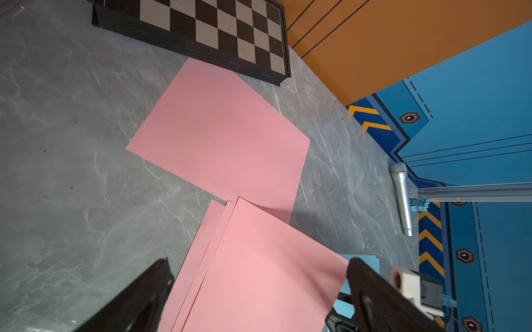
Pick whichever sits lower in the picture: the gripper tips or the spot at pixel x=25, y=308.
The spot at pixel x=25, y=308 is lower in the picture.
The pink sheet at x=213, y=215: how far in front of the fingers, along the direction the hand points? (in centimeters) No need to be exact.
16 cm in the pointing direction.
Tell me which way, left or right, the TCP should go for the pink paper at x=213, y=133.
Left, no doubt.
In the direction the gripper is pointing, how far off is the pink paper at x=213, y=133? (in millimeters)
Around 237 mm to go.
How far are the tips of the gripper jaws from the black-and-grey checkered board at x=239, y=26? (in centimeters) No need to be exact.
Around 36 cm to the black-and-grey checkered board at x=239, y=26.
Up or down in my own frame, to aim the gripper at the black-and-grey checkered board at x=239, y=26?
In the gripper's own frame, the vertical direction toward the black-and-grey checkered board at x=239, y=26 is up.
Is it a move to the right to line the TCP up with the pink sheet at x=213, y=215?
No.
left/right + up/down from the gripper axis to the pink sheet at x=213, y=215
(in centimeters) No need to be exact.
The sideways and vertical offset from the gripper's axis to the pink sheet at x=213, y=215 is 7 cm to the left and 11 cm down.
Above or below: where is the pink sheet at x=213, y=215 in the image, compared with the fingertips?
The pink sheet at x=213, y=215 appears above the fingertips in the image.
